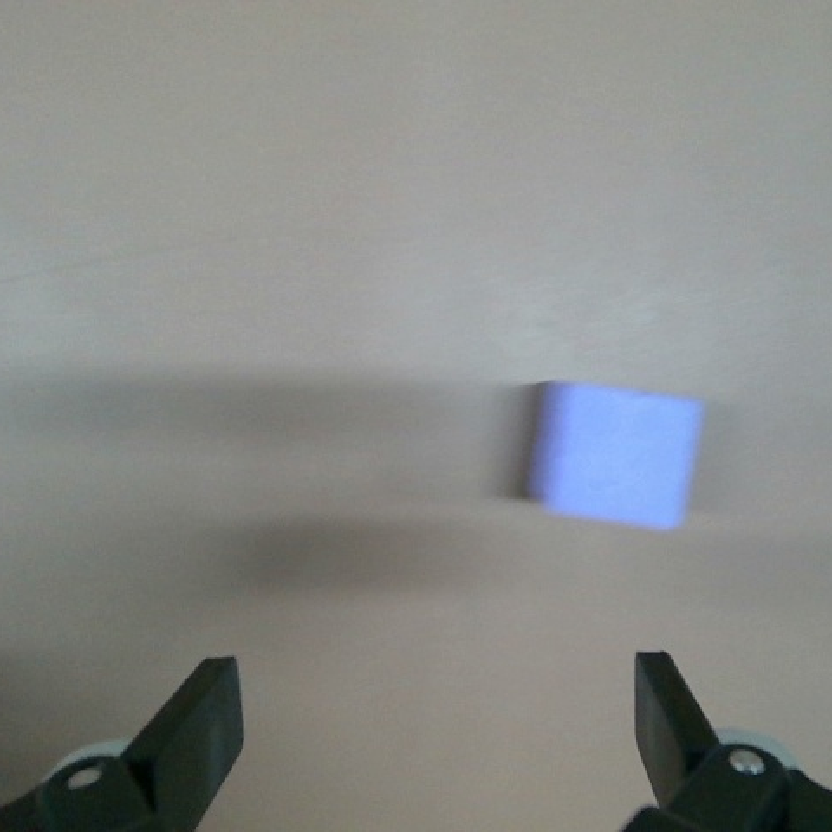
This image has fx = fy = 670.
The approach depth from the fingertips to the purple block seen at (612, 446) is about 0.136 meters.
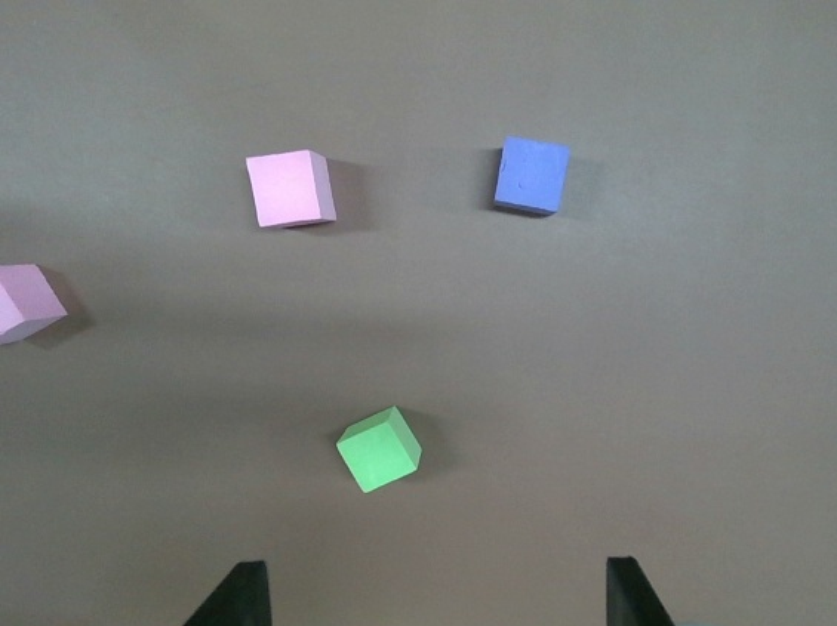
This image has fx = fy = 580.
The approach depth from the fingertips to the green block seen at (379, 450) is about 0.396 meters.
